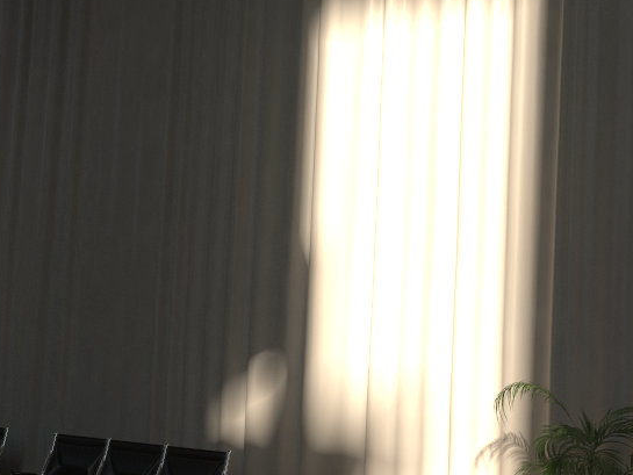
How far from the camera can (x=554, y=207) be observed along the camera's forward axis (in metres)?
6.90

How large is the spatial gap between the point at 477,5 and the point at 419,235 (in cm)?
168

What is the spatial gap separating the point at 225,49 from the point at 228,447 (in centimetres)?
330

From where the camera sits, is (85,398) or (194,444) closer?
(194,444)

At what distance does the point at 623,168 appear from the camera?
22.1 feet

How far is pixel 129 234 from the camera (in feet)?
29.8

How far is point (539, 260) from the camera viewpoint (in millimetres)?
7008

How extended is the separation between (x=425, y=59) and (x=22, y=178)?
437cm

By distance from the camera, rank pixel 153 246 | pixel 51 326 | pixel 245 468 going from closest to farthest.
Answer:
pixel 245 468 < pixel 153 246 < pixel 51 326

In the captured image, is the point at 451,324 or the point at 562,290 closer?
the point at 562,290

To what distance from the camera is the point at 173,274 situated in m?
8.65

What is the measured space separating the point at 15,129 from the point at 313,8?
3.41 m

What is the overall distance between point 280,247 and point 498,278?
1.86 m

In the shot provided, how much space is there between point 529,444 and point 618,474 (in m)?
1.01

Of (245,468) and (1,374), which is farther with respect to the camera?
(1,374)

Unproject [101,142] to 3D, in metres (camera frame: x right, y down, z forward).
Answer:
(-1.96, -0.86, 9.37)

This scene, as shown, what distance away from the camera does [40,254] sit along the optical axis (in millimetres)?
9565

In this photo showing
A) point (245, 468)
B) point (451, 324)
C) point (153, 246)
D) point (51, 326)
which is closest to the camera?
point (451, 324)

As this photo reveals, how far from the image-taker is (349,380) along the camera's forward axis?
763 cm

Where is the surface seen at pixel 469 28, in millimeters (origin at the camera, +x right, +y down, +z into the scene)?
(1088, -1476, 7473)

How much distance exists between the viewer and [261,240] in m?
8.21

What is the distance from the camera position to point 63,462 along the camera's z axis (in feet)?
26.5

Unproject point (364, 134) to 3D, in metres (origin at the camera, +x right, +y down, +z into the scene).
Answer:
(0.36, -0.77, 7.86)
